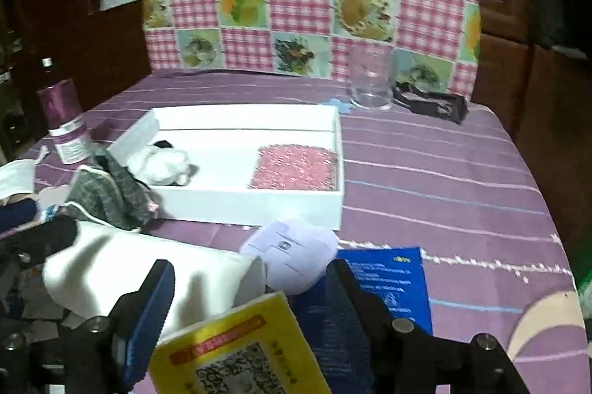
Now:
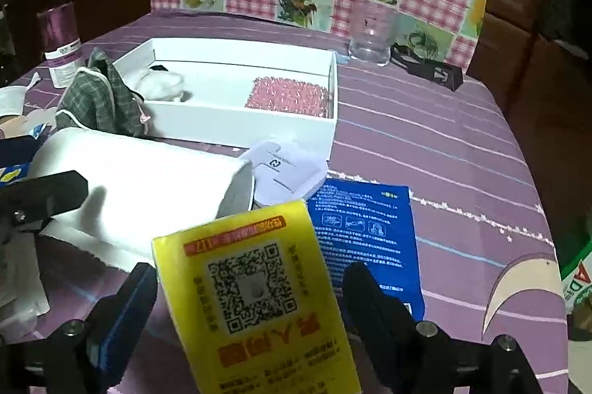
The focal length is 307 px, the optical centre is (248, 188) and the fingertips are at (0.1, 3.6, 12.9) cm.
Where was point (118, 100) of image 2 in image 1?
[124, 193]
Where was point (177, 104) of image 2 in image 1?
[183, 188]
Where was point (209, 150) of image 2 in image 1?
[214, 240]
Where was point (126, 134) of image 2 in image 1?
[136, 225]
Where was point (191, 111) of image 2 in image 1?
[197, 196]
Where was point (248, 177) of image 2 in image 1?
[254, 269]
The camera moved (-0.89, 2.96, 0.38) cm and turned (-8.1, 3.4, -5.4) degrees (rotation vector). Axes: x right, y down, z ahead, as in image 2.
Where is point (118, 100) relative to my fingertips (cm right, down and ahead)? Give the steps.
In image 1: (124, 193)
Lens distortion: too large to triangulate
Depth ≈ 21.2 cm
Right of the camera ≈ -9.9 cm
Down from the camera ≈ -6.7 cm
Offset = (right, down, depth) - fingertips = (-9.9, -6.7, 21.2) - (0.1, 3.6, 12.9) = (-10.0, -10.3, 8.3) cm
If I closed now, would that point be between the fingertips? no
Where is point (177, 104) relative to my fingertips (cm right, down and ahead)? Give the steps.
In image 1: (183, 188)
Lens distortion: too large to triangulate
Depth ≈ 24.7 cm
Right of the camera ≈ -6.0 cm
Down from the camera ≈ -7.1 cm
Offset = (right, down, depth) - fingertips = (-6.0, -7.1, 24.7) - (0.1, 3.6, 12.9) = (-6.1, -10.7, 11.8) cm
If I closed now, would that point be between the fingertips? no
